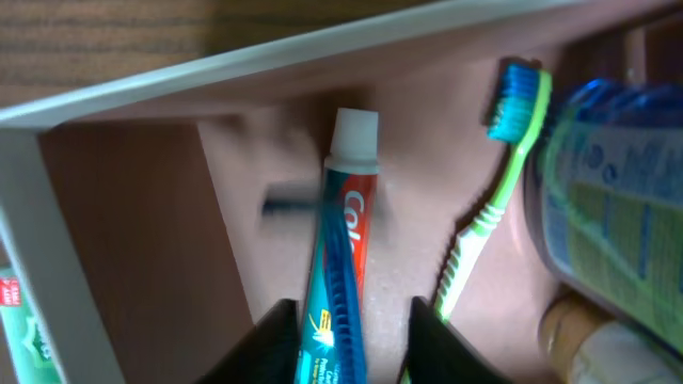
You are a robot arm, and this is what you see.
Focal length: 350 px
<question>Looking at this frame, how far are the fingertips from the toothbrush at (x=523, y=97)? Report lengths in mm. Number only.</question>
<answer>109</answer>
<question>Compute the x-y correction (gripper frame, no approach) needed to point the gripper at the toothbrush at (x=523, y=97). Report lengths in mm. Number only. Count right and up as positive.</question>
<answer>(72, 46)</answer>
